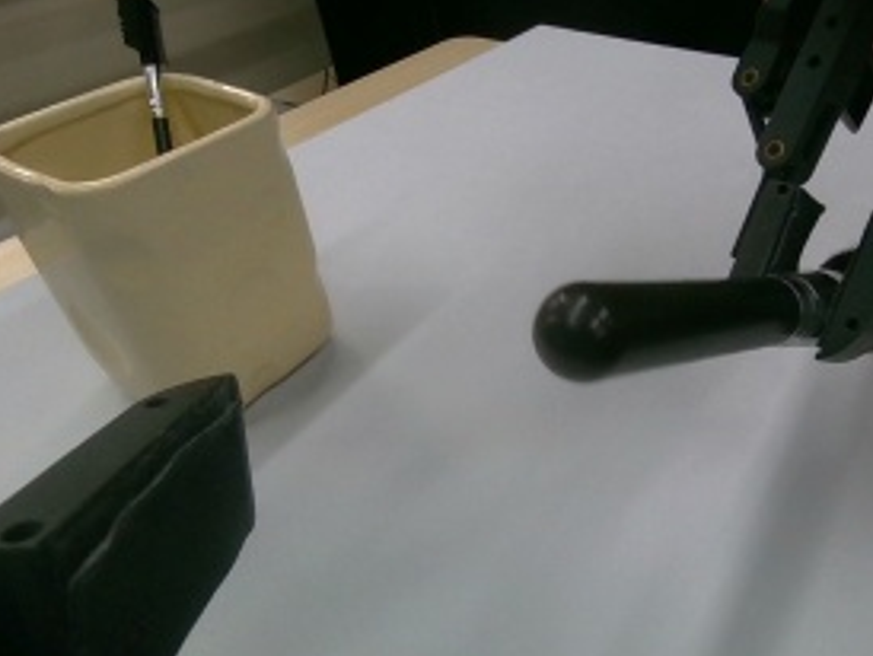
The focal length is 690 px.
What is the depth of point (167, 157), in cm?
21.2
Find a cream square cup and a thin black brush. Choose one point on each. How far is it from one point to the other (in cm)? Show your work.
Cream square cup: at (164, 234), depth ≈ 21.8 cm
Thin black brush: at (138, 17), depth ≈ 25.8 cm
Difference across the image ≈ 9.4 cm
Depth difference = 25.8 − 21.8 = 4.0 cm
Total distance = √(difference across the image² + depth difference²) = √(9.4² + 4.0²) = 10.2 cm
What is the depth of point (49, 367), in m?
0.309
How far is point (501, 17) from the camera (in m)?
1.341
